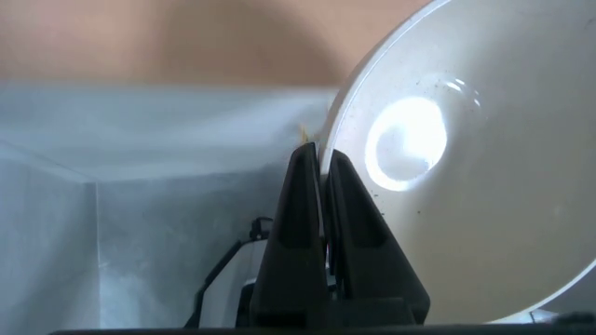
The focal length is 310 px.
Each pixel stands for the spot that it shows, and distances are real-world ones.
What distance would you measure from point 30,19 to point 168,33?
8.5cm

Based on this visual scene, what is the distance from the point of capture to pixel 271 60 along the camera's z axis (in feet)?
0.859

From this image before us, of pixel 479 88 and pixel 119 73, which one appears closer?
pixel 479 88

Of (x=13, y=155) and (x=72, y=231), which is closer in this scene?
(x=13, y=155)

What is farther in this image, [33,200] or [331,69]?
[33,200]

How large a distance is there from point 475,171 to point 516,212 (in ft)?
0.096

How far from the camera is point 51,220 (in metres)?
0.528

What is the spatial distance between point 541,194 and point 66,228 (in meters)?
0.740

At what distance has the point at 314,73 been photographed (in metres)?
0.276

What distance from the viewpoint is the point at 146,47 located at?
22.4cm

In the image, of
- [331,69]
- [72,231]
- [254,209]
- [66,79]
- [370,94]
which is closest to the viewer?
[370,94]

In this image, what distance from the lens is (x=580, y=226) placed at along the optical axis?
140mm

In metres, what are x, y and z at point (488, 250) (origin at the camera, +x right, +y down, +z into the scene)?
(0.103, 0.043, 0.160)

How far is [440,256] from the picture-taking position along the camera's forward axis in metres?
0.163

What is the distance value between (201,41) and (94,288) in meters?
0.798

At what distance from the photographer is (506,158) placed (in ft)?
0.522

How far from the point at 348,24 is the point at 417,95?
183 mm

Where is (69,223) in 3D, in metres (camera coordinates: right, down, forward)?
(-0.467, 0.108, 0.610)

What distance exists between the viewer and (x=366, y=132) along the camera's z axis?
0.476 feet

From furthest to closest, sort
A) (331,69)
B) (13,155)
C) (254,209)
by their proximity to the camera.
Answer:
(254,209)
(13,155)
(331,69)

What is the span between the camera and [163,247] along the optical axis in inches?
35.09

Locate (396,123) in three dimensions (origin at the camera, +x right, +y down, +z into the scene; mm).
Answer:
(50, -24, 151)

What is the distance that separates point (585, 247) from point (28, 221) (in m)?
0.623
